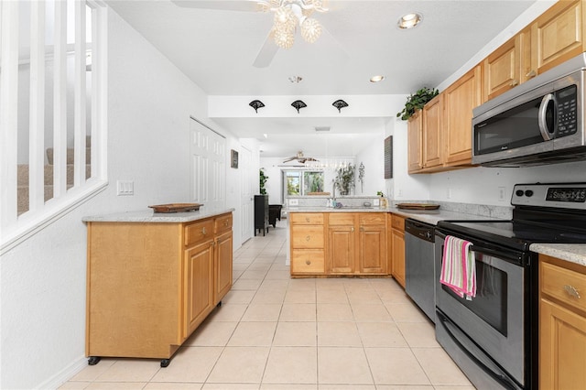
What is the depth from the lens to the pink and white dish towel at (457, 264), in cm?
163.7
